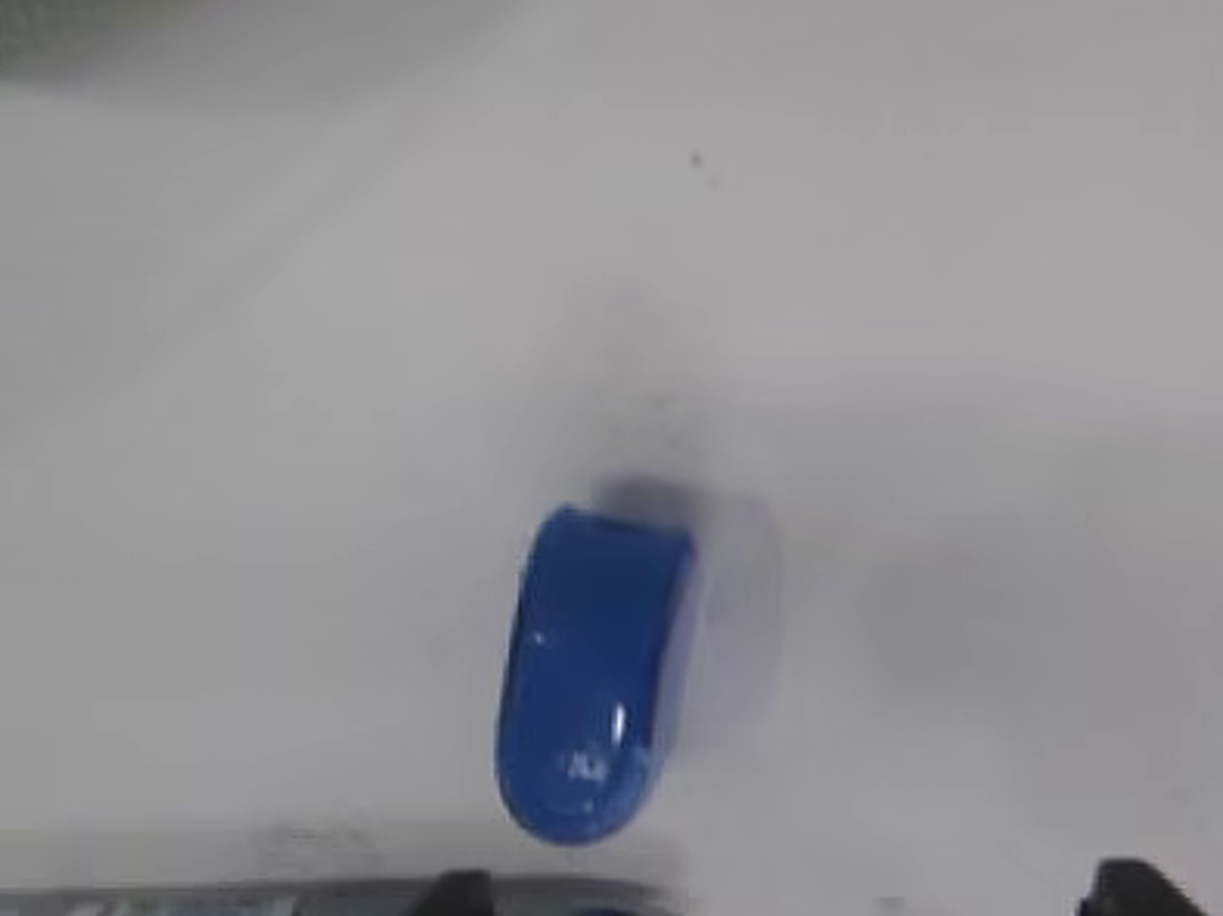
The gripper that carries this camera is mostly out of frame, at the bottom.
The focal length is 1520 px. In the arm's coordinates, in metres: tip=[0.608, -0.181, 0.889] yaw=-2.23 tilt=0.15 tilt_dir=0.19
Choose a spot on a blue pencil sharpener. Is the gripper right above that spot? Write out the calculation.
Blue pencil sharpener: at (597, 625)
Going straight down, the gripper lands at: (845, 552)
Gap right in the image ≈ -0.028 m
Gap up in the image ≈ 0.000 m
Image right, in the arm's axes = (cos(yaw), sin(yaw)) = (cos(-2.23), sin(-2.23)) = (-0.612, -0.790)
Image up, in the arm's axes = (-sin(yaw), cos(yaw)) = (0.790, -0.612)
Move = gap right × image right + gap up × image up = -0.028 × (-0.612, -0.790) + 0.000 × (0.790, -0.612) = (0.017, 0.022) m
Target = tip + move = (0.608, -0.181) + (0.017, 0.022) = (0.625, -0.159) m
Length of the move = √(0.017² + 0.022²) = 0.028 m
Lined up (within 0.02 m)? 0.028 ≥ 0.02, so no
